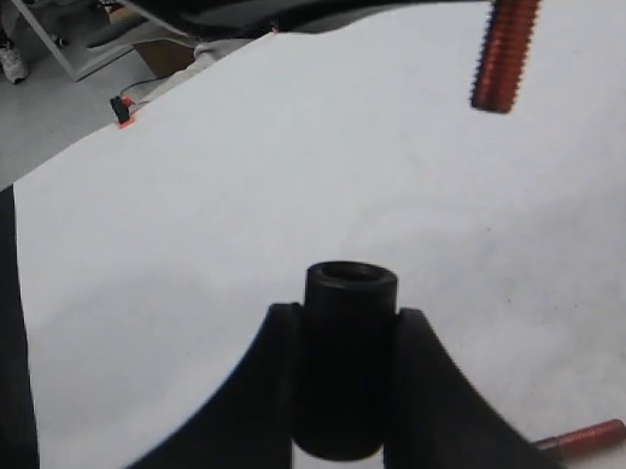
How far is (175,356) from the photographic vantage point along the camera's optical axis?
1.297ft

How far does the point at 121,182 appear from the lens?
0.569m

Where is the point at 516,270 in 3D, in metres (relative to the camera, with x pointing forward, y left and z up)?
(0.336, -0.116, -0.021)

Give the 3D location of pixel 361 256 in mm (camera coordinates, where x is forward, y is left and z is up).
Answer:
(389, -32, -14)

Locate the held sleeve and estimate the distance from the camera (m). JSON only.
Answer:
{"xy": [347, 367], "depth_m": 0.108}

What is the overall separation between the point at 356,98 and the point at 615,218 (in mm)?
253

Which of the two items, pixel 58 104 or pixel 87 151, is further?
pixel 58 104

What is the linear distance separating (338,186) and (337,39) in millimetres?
224

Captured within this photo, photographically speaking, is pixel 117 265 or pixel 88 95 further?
pixel 88 95

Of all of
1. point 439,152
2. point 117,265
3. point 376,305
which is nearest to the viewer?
point 376,305

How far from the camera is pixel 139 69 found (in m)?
2.940

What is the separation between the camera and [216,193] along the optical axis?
50.0 centimetres

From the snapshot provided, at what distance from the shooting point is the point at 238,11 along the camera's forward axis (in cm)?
11.6

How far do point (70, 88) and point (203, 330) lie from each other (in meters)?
3.054

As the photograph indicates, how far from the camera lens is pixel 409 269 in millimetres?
367

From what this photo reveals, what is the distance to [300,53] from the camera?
60.7 cm

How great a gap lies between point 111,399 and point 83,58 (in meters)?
3.222

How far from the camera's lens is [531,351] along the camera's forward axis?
0.990 ft
